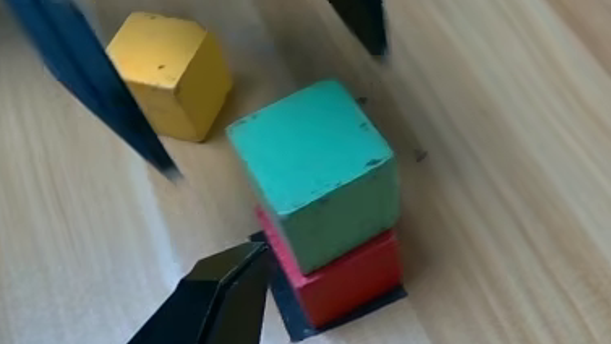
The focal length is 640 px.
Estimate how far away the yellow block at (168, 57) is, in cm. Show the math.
True size ≈ 6.0 cm
Endpoints: (141, 12), (211, 127)
Size in the image = √((211 − 141)² + (127 − 12)²) = 135 px
Depth = focal length × true size / size in the image = 640 × 6.0 / 135 = 28.4 cm
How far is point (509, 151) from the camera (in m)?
0.293
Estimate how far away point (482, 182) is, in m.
0.285
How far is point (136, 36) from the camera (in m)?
0.285
